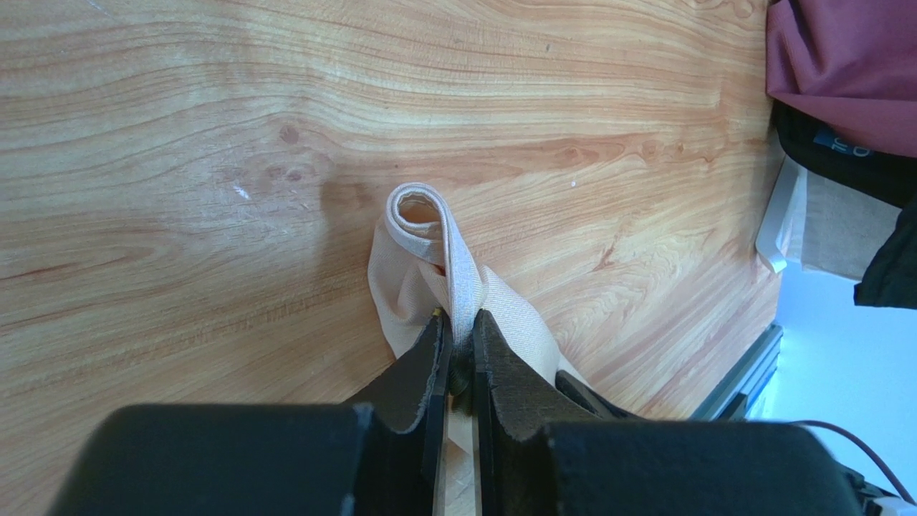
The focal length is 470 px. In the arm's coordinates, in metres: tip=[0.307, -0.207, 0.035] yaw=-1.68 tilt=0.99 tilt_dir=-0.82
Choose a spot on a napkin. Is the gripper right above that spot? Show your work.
Napkin: at (430, 253)
Spot straight below the gripper: (407, 303)
Offset right in the picture: about -0.011 m (measured parallel to the ground, though from here the point appears right of the landing spot)
Offset up in the picture: about 0.023 m
Picture right, in the arm's axes = (cos(yaw), sin(yaw)) = (cos(-1.68), sin(-1.68)) = (-0.109, -0.994)
Picture up, in the arm's axes = (-sin(yaw), cos(yaw)) = (0.994, -0.109)
Move = offset right * picture right + offset up * picture up = -0.011 * (-0.109, -0.994) + 0.023 * (0.994, -0.109) = (0.024, 0.008) m
Goal = tip + move = (0.307, -0.207) + (0.024, 0.008) = (0.331, -0.199) m
Length of the move = sqrt(0.024^2 + 0.008^2) = 0.025 m
Lined up (within 0.02 m)? 0.025 >= 0.02, so no
